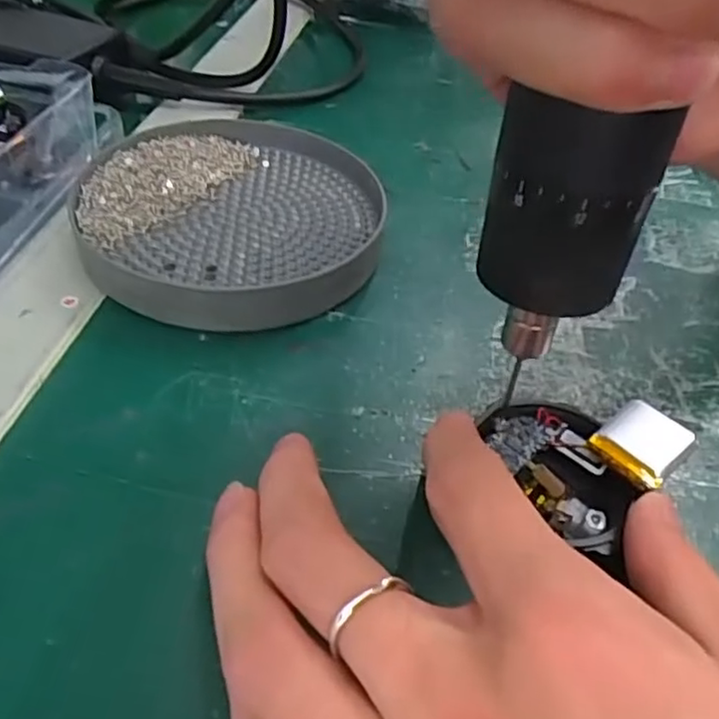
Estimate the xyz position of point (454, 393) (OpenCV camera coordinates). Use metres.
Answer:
(0.030, 0.011, 0.215)

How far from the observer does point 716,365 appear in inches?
9.07

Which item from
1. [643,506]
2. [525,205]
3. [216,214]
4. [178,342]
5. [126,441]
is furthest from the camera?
[216,214]

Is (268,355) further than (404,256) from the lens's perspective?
No

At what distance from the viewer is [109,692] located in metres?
0.14

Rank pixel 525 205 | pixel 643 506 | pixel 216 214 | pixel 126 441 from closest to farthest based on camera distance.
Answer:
1. pixel 525 205
2. pixel 643 506
3. pixel 126 441
4. pixel 216 214

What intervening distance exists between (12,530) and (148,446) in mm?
39

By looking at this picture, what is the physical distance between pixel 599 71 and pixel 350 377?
0.13m

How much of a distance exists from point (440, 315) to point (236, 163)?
114 mm

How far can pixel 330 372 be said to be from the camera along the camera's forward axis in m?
0.22

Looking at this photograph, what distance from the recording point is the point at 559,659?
0.322ft

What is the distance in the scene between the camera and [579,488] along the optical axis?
187mm

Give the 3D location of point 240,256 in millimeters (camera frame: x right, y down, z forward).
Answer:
(-43, -37, 242)

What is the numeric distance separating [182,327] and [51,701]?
4.59 inches

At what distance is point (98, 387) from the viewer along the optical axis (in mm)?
204

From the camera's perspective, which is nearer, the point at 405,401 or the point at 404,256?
the point at 405,401

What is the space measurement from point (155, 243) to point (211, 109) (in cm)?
12.7

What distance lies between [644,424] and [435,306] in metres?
0.09

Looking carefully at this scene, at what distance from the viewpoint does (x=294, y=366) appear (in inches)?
8.60

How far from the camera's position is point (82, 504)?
0.18 m

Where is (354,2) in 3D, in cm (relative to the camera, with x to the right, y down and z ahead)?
(-0.3, -23.4, 44.2)

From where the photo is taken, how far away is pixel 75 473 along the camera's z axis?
0.18 meters

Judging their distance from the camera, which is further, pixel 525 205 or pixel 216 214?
pixel 216 214
